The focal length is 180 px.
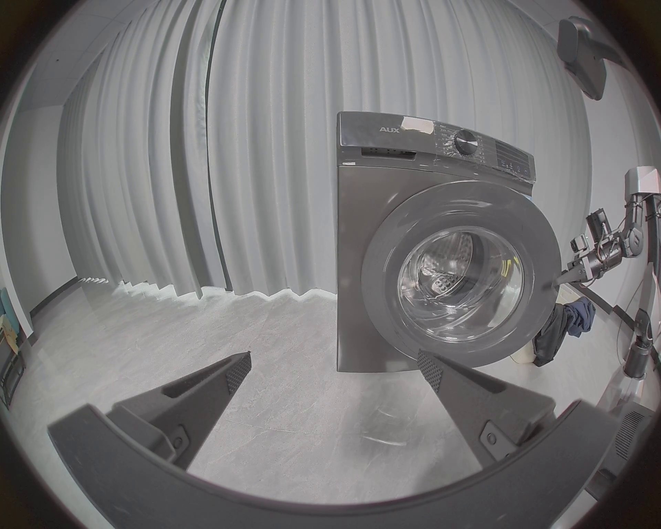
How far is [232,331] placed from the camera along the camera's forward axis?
2.798 ft

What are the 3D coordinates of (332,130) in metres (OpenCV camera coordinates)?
(0.011, -0.655, 0.754)

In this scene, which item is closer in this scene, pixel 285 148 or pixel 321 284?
pixel 285 148

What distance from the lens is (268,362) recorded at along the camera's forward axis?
0.698 m

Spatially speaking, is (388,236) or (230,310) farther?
(230,310)

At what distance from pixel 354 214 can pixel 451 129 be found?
316 millimetres

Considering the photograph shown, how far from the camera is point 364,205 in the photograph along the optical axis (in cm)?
39.3

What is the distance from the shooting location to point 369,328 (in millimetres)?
536

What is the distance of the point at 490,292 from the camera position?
466 millimetres

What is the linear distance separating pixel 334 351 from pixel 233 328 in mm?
564

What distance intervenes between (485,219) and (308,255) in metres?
0.895

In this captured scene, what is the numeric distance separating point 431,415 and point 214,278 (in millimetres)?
1406

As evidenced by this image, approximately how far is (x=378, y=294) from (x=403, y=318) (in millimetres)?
139

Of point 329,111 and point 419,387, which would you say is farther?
point 329,111

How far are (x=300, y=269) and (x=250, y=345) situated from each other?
517mm

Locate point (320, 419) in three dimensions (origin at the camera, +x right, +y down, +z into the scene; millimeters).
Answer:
(-32, 521, 480)

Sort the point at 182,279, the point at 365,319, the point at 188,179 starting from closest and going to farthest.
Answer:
the point at 365,319 → the point at 188,179 → the point at 182,279

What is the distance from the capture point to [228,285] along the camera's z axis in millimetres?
1156

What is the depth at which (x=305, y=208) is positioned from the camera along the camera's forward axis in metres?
0.965

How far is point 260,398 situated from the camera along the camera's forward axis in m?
0.540

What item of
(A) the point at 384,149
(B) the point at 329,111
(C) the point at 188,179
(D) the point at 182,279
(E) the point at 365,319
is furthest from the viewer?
(D) the point at 182,279

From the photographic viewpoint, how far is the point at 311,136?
2.581 feet

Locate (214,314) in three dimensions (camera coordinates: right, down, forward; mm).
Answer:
(-716, 314, 975)
